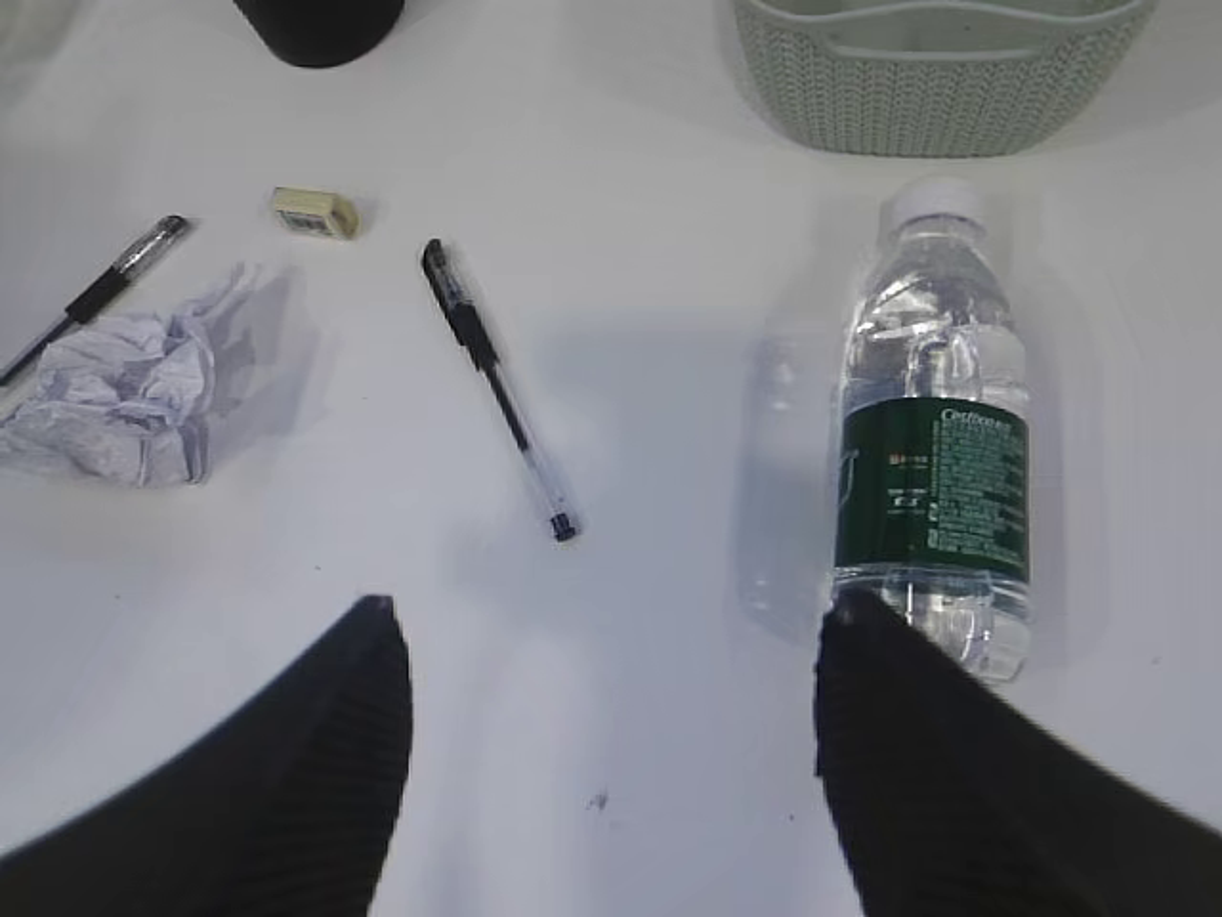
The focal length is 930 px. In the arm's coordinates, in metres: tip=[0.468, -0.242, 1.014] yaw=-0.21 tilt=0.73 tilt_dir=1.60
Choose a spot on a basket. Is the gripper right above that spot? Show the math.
Basket: at (875, 77)
Spot straight below the gripper: (727, 665)
Offset right in the image ≈ 0.064 m
Offset up in the image ≈ 0.203 m
Image right, in the arm's axes = (cos(yaw), sin(yaw)) = (cos(-0.21), sin(-0.21)) = (0.978, -0.208)
Image up, in the arm's axes = (-sin(yaw), cos(yaw)) = (0.208, 0.978)
Move = offset right * image right + offset up * image up = 0.064 * (0.978, -0.208) + 0.203 * (0.208, 0.978) = (0.105, 0.185) m
Goal = tip + move = (0.468, -0.242) + (0.105, 0.185) = (0.573, -0.057) m
Length of the move = sqrt(0.105^2 + 0.185^2) = 0.213 m
Lined up (within 0.02 m)? 0.213 >= 0.02, so no
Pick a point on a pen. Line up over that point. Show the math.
Pen: at (455, 304)
Spot straight below the gripper: (727, 665)
Offset right in the image ≈ -0.111 m
Offset up in the image ≈ 0.153 m
Image right, in the arm's axes = (cos(yaw), sin(yaw)) = (cos(-0.21), sin(-0.21)) = (0.978, -0.208)
Image up, in the arm's axes = (-sin(yaw), cos(yaw)) = (0.208, 0.978)
Move = offset right * image right + offset up * image up = -0.111 * (0.978, -0.208) + 0.153 * (0.208, 0.978) = (-0.077, 0.173) m
Goal = tip + move = (0.468, -0.242) + (-0.077, 0.173) = (0.391, -0.069) m
Length of the move = sqrt((-0.077)^2 + 0.173^2) = 0.189 m
Lined up before moving (within 0.02 m)? 0.189 >= 0.02, so no
